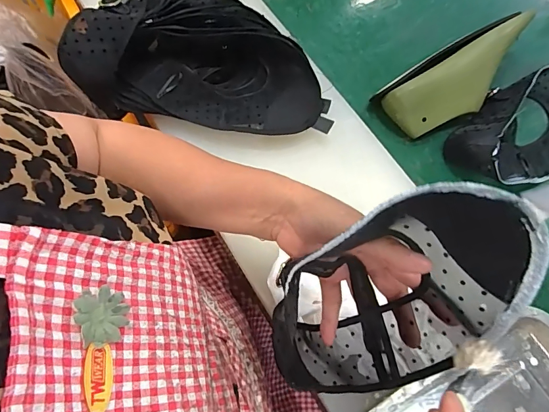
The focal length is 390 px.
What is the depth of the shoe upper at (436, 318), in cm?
29.9
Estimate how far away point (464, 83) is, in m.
0.529
